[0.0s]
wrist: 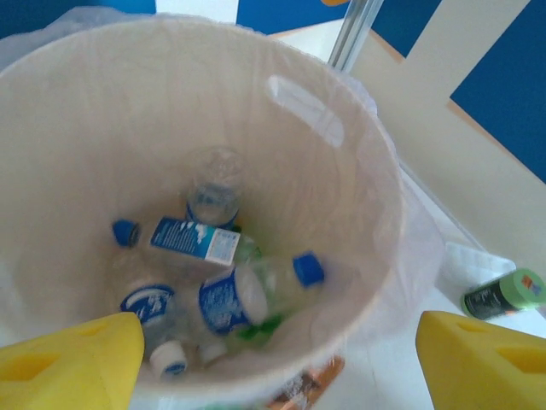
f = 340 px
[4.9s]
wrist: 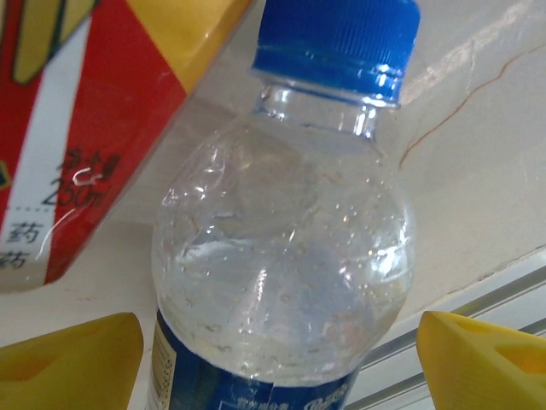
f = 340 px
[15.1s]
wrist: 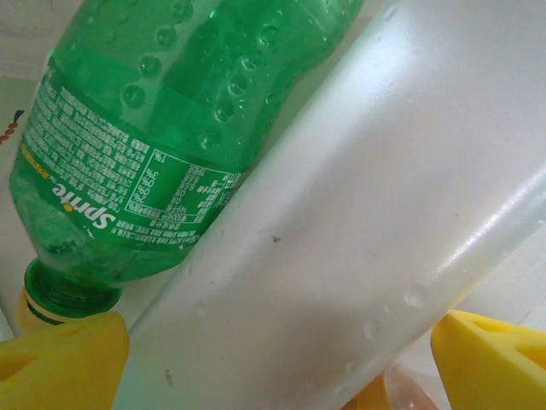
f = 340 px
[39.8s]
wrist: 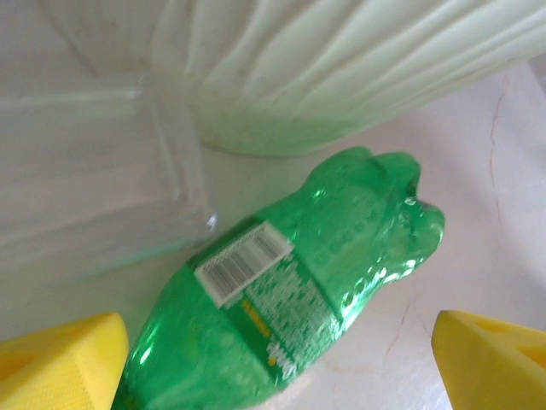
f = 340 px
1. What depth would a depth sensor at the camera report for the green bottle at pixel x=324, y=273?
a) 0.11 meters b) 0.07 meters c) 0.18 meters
a)
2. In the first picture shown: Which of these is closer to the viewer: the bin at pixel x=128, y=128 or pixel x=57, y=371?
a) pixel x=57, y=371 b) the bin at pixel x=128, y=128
a)
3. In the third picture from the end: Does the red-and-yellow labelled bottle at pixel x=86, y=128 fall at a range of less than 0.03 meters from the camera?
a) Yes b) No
b)
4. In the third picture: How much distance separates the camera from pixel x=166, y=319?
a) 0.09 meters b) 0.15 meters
a)
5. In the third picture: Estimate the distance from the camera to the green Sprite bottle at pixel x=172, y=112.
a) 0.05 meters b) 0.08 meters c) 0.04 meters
b)
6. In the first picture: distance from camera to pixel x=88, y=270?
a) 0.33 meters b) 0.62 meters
a)
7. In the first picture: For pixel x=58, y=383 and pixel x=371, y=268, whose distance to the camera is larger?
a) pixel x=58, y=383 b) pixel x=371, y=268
b)
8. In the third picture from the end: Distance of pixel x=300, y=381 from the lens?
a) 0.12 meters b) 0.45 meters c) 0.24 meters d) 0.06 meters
d)
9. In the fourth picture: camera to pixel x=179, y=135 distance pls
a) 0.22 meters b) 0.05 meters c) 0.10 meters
c)
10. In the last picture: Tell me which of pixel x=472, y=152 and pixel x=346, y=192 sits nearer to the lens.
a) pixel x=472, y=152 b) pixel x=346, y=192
b)
